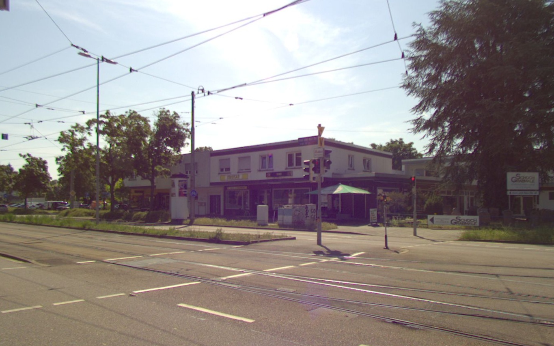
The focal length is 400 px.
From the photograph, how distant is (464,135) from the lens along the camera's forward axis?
37087mm

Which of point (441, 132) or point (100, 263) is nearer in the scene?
point (100, 263)

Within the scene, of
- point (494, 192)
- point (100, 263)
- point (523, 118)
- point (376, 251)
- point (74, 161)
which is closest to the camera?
point (100, 263)

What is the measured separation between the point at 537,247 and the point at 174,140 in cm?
3129

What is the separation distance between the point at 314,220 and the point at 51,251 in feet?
56.9

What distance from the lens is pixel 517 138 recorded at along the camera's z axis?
31.2m

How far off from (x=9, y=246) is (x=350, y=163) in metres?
29.3

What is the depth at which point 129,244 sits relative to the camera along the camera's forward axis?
15.7 metres

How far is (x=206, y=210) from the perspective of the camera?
45.8m

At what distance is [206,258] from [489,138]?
2571 centimetres

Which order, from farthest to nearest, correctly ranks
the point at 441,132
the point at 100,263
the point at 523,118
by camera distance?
1. the point at 441,132
2. the point at 523,118
3. the point at 100,263

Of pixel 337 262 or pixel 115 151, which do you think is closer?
pixel 337 262

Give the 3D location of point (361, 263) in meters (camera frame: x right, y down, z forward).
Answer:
(2.28, 2.37, 10.84)

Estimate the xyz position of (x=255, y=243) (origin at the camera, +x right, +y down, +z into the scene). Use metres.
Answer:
(-0.85, 2.66, 15.56)

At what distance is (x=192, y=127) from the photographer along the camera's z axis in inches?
1344

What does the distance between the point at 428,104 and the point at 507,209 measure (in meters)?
9.80

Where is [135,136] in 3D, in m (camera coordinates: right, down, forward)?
(-13.62, -3.36, 38.80)

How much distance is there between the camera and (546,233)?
63.6ft

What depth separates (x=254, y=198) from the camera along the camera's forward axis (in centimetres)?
4175

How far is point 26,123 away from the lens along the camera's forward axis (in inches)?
827

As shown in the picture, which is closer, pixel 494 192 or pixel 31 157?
pixel 494 192

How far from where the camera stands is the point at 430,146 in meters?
34.8

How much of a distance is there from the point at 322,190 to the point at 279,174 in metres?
5.92
